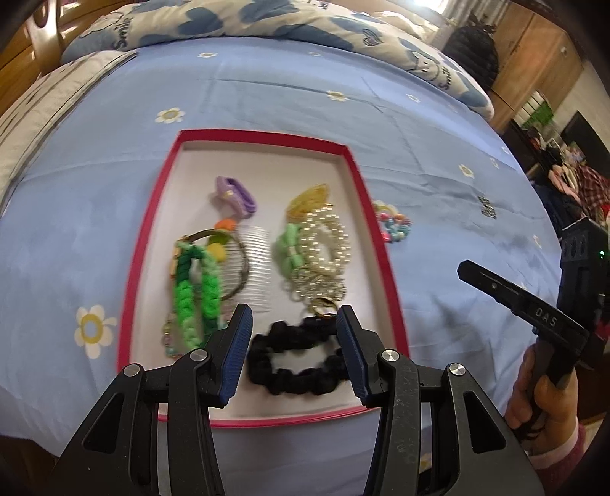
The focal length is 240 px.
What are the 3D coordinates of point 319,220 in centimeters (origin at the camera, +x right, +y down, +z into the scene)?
(2.1, -2.6, 20.1)

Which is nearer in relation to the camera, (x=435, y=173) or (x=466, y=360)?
(x=466, y=360)

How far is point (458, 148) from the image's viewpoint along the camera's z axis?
0.458m

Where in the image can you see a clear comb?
[257,263]

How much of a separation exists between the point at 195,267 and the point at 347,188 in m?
0.196

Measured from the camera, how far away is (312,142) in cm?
27.4

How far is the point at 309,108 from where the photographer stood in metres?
0.351

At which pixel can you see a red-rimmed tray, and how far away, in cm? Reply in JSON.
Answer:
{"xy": [135, 268], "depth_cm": 15.0}

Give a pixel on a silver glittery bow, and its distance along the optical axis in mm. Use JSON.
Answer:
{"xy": [486, 206], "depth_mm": 369}

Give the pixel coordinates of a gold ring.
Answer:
[324, 305]

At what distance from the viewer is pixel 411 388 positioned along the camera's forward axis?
6.0 cm

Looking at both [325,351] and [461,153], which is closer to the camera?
[325,351]

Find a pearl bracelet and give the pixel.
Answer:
(324, 244)

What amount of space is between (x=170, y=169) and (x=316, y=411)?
26.7 cm

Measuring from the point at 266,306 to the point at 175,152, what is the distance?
19.9 cm

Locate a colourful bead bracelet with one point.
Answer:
(394, 225)

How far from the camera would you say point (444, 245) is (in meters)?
0.273

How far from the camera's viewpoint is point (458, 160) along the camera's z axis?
1.377 feet

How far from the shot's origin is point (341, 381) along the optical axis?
0.536ft

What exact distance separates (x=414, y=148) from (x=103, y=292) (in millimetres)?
506

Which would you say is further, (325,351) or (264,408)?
(325,351)

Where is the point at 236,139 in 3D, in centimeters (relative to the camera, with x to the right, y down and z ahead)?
(-7.0, -13.6, 25.9)

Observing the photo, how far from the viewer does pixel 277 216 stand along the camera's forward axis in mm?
231
